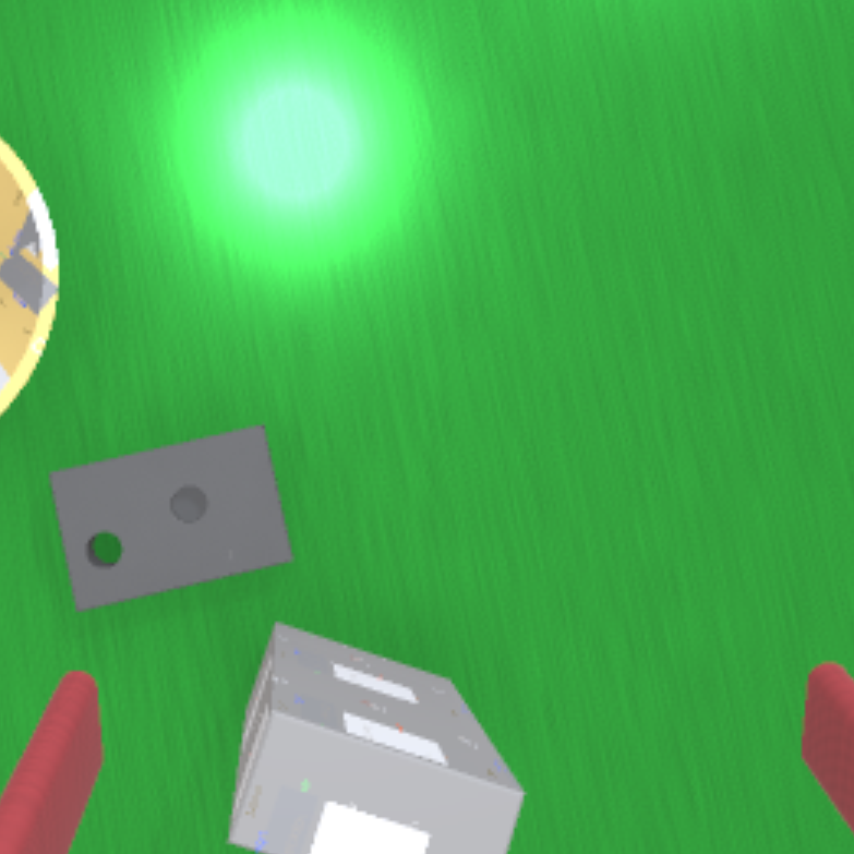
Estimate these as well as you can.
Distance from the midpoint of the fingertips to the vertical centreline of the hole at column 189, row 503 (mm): 52
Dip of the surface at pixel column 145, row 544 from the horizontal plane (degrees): 0
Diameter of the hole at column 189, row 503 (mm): 12
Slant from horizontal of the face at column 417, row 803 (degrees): 0
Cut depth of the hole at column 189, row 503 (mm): 5
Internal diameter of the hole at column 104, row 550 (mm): 12
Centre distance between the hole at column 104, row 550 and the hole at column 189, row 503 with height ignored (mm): 31
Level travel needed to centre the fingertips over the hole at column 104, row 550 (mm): 78
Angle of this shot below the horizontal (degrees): 82
